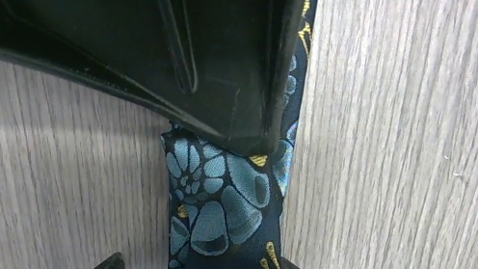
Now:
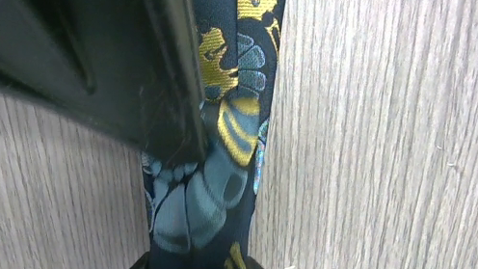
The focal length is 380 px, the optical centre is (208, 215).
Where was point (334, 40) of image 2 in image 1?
[350, 48]
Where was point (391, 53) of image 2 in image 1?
[404, 64]
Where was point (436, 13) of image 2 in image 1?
[449, 26]
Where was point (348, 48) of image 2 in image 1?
[363, 57]
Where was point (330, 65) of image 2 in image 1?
[344, 72]
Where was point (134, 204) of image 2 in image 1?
[143, 204]
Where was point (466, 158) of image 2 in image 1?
[472, 169]
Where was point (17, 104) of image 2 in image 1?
[31, 98]
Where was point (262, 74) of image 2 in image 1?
moved
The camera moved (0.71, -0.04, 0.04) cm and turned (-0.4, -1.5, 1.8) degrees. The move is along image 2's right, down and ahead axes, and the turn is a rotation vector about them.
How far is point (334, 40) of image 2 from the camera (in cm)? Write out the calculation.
Match in image 1: (350, 48)
Lens distortion: small
With the camera's turn undone = (350, 48) rotated by (0.4, 1.5, -1.8) degrees = (356, 39)
Disparity in x = 356 - 334 = 22 px
Pixels from centre = 356 - 208 = 148 px
Depth = (focal length * move right - pixels from centre * move ahead) / disparity = (380 * 0.71 - 148 * 0.04) / 22 = (269.8 - 5.92) / 22 = 263.88 / 22 = 12.0 cm
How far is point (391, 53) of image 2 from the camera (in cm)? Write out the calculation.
Match in image 1: (404, 64)
Lens distortion: small
With the camera's turn undone = (404, 64) rotated by (0.4, 1.5, -1.8) degrees = (412, 52)
Disparity in x = 412 - 391 = 21 px
Pixels from centre = 412 - 208 = 204 px
Depth = (focal length * move right - pixels from centre * move ahead) / disparity = (380 * 0.71 - 204 * 0.04) / 21 = (269.8 - 8.16) / 21 = 261.64 / 21 = 12.5 cm
